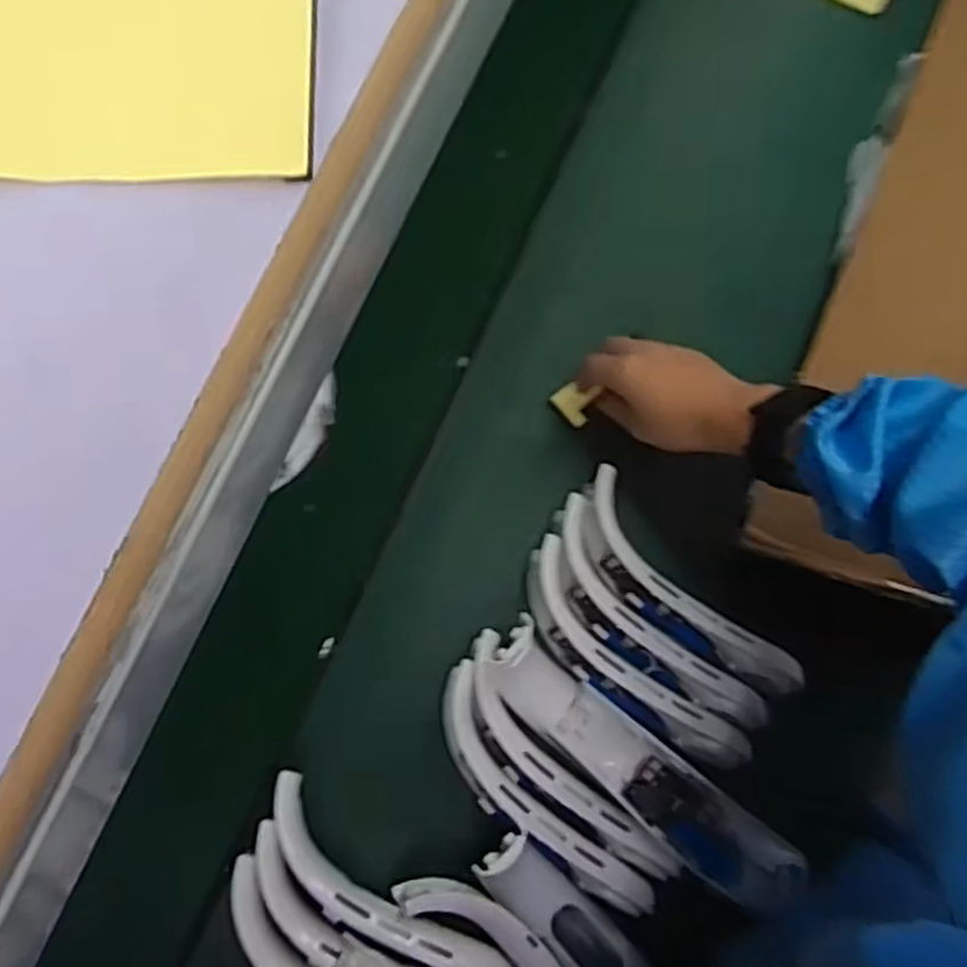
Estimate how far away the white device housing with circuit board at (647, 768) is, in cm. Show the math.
Edge pixels: (494, 652), (787, 899)
Physical size ≈ 25.2 cm
Size in pixels = √((787 - 494)² + (899 - 652)²) = 383 px
Focal length ≈ 820 px
Depth = focal length × physical size / size in pixels = 820 × 25.2 / 383 = 54.0 cm
